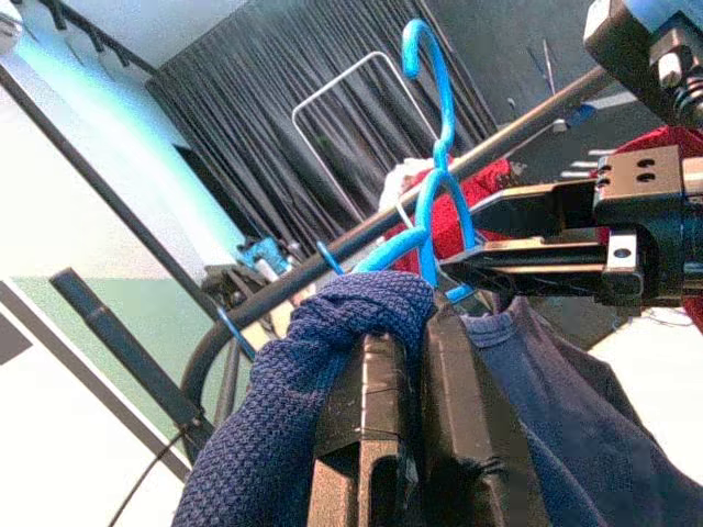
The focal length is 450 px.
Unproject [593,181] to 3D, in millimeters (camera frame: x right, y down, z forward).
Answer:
(99, -33, 182)

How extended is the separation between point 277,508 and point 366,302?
3.8 centimetres

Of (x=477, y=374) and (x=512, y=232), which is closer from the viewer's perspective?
(x=477, y=374)

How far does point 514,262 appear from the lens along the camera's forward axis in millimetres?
185

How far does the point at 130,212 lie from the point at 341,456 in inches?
27.64

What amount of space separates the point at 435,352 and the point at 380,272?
2.2 cm

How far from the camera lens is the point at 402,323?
0.082 m

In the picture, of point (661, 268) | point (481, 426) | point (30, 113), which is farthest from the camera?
point (30, 113)

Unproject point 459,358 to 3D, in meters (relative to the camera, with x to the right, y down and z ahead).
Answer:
(0.018, 0.016, 0.075)

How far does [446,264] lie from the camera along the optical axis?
0.672ft

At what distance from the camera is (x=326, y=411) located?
0.241ft

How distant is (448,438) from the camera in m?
0.062

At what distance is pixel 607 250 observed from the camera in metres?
0.161

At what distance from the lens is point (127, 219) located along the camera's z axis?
668 millimetres

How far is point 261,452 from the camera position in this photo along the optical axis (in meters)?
0.073

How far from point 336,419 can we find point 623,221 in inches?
5.64

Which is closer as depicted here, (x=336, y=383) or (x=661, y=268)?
(x=336, y=383)

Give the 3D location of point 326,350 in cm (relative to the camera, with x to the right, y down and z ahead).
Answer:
(-0.5, 1.7, 8.5)

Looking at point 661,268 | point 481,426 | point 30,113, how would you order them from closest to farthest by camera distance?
point 481,426 < point 661,268 < point 30,113

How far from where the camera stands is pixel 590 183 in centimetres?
18.4

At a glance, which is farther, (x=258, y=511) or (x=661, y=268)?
(x=661, y=268)

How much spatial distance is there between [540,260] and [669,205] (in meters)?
0.047
